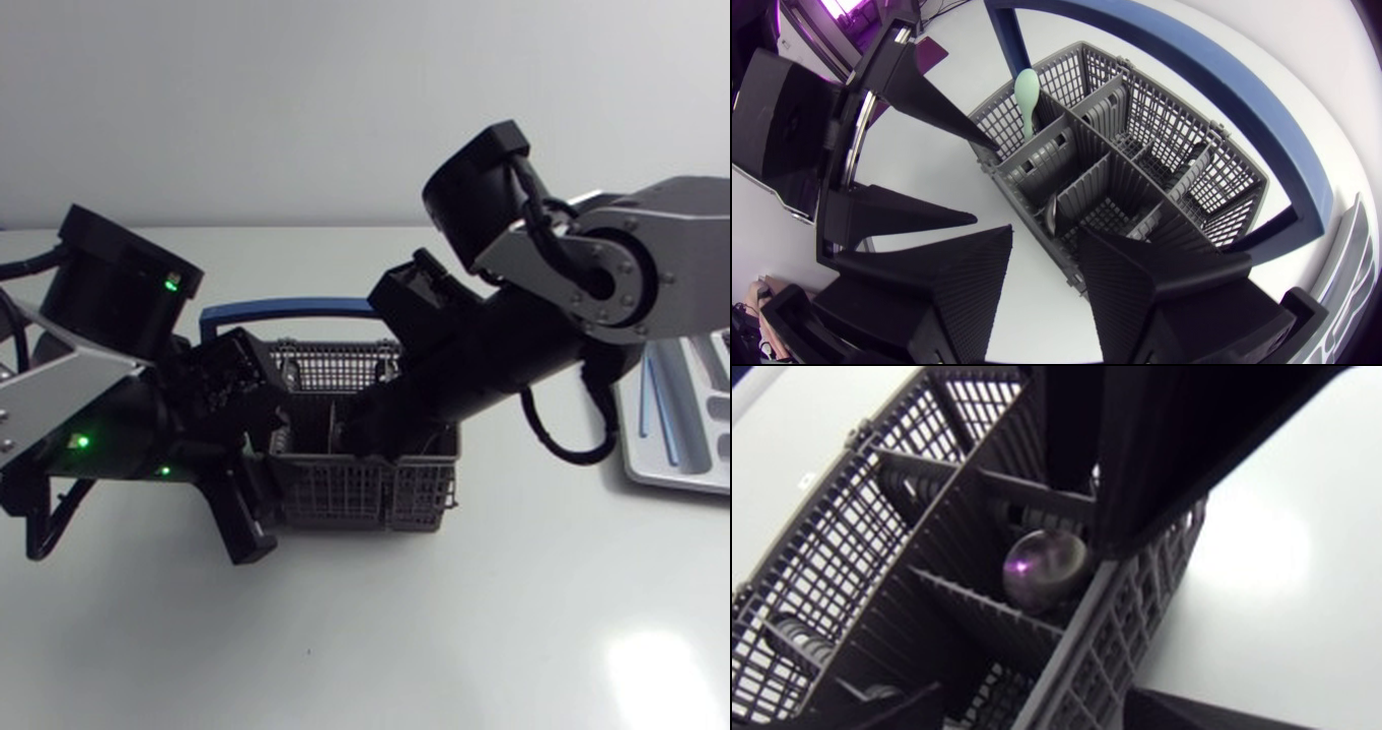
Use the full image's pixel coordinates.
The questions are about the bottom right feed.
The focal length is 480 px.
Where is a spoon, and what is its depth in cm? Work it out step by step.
Pixel: (1044, 567)
Edge pixels: (1029, 534), (1062, 601)
Size in the image = √((1062 − 1029)² + (601 − 534)²) = 75 px
Actual size ≈ 2.3 cm
Distance from the camera = focal length × actual size ÷ size in the image = 480 × 2.3 ÷ 75 = 14.7 cm
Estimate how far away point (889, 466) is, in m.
0.228
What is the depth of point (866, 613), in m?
0.166
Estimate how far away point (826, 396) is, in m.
0.494
